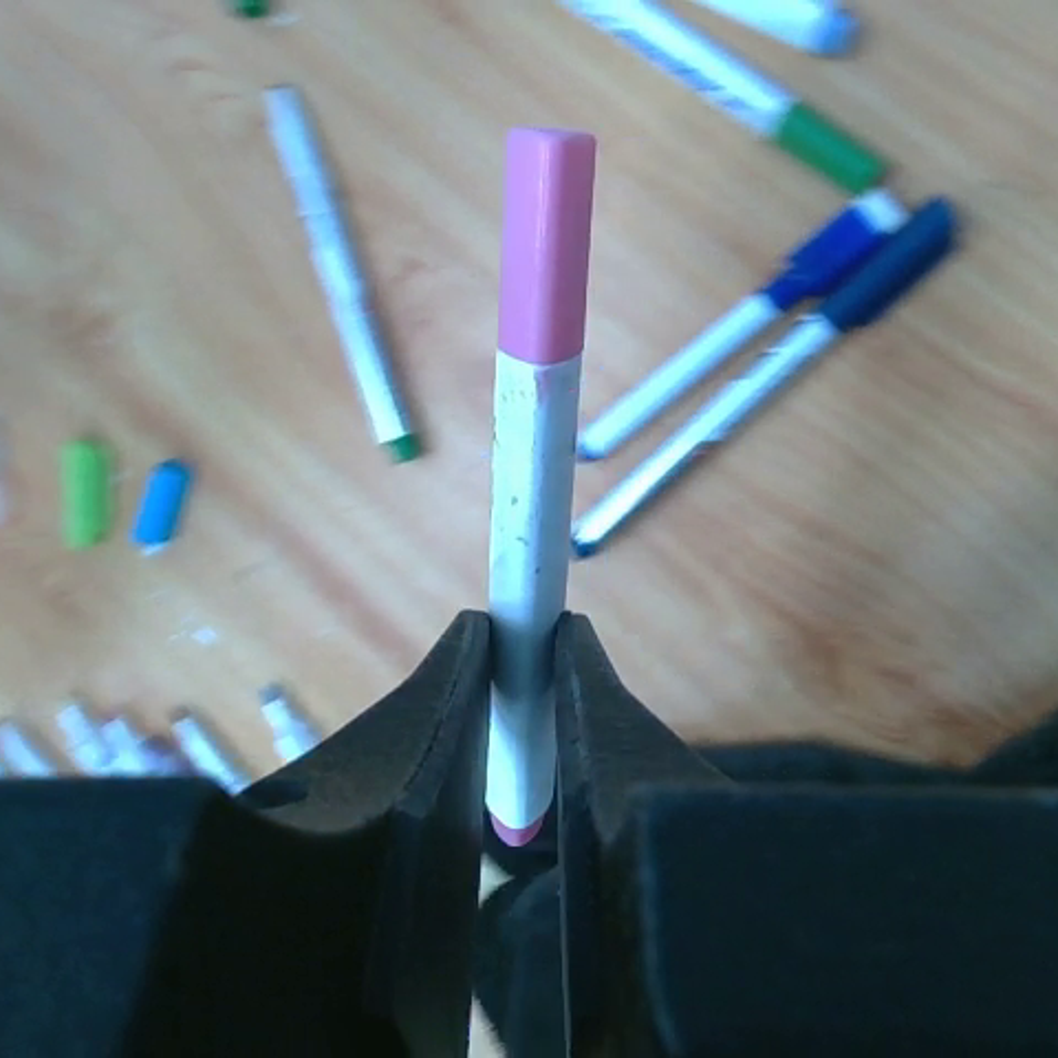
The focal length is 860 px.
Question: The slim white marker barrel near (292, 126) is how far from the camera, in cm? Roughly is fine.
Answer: 28cm

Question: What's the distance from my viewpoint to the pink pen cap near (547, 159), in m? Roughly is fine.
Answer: 0.11m

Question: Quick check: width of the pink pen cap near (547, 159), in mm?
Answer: 11mm

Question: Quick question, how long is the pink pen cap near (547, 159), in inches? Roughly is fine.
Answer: 1in

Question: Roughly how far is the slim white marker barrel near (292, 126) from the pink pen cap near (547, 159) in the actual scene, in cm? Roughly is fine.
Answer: 21cm

